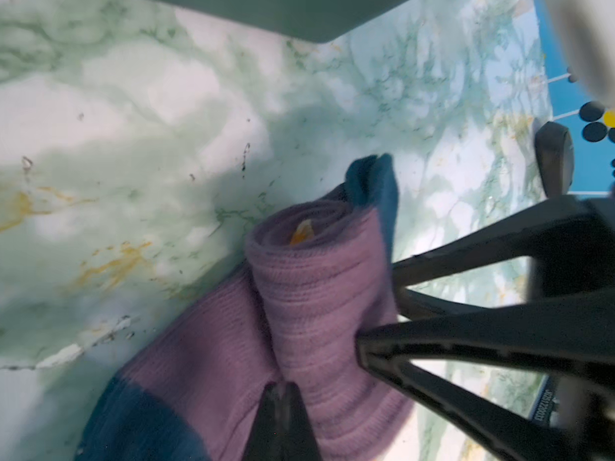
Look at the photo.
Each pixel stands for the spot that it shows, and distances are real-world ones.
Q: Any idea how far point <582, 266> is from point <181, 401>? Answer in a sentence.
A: Measured point to point, point <582, 266> and point <181, 401> are 14.2 centimetres apart.
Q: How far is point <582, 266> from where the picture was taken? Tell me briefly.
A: Point <582, 266> sits 12.6 centimetres from the camera.
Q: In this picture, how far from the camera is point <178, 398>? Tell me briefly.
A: The range from the camera to point <178, 398> is 10.6 centimetres.
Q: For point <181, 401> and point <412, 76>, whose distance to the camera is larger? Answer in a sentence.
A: Of point <181, 401> and point <412, 76>, the one farther from the camera is point <412, 76>.
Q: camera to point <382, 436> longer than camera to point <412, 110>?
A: No.
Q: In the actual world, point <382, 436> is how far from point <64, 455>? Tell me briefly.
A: Point <382, 436> and point <64, 455> sit about 10.3 centimetres from each other.
